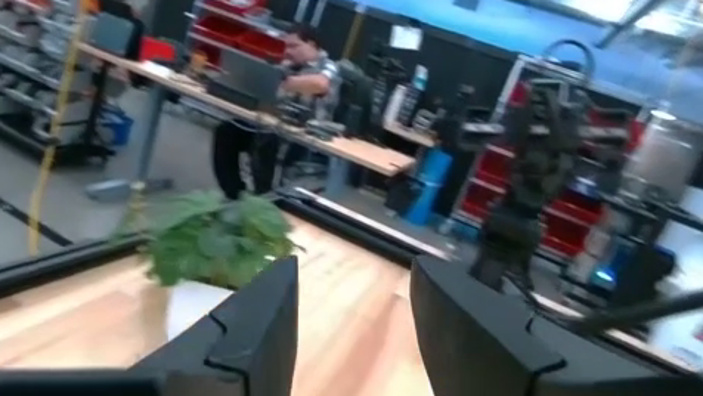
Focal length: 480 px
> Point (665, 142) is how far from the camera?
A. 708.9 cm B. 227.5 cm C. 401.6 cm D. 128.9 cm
C
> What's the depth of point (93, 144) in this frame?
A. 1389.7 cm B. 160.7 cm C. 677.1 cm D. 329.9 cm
D
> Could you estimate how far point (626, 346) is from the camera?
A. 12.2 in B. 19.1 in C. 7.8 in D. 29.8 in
D
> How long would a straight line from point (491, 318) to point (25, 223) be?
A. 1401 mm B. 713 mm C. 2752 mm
C
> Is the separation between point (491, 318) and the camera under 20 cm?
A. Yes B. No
A
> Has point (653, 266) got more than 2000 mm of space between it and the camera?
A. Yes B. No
A
